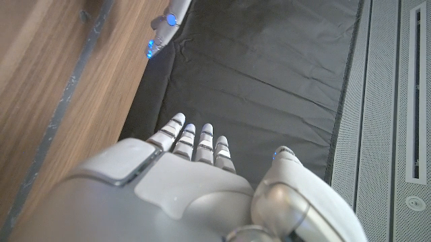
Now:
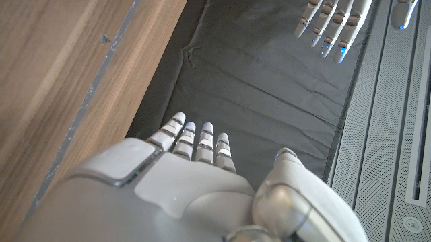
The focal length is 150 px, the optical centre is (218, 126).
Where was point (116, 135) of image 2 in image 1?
[107, 136]
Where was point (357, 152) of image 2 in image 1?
[355, 137]
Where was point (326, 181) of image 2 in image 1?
[329, 169]
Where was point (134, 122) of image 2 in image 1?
[127, 121]
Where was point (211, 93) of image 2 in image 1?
[207, 86]
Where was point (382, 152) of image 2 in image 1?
[378, 135]
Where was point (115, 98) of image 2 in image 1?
[103, 93]
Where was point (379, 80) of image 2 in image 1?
[368, 65]
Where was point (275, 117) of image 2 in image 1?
[275, 107]
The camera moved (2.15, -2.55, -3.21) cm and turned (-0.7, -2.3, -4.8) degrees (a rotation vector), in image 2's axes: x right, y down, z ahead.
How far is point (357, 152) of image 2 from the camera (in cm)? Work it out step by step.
Match in image 1: (355, 137)
Lens distortion: small
Corrected for the turn = (355, 137) rotated by (0.7, 2.3, 4.8) degrees = (365, 148)
Parallax in x = 365 - 357 = 8 px, too small to triangulate
Estimated depth ≈ 114.7 cm
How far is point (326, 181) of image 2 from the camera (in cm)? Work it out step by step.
Match in image 1: (329, 169)
Lens distortion: small
Corrected for the turn = (329, 169) rotated by (0.7, 2.3, 4.8) degrees = (334, 178)
Parallax in x = 334 - 326 = 8 px, too small to triangulate
Estimated depth ≈ 69.9 cm
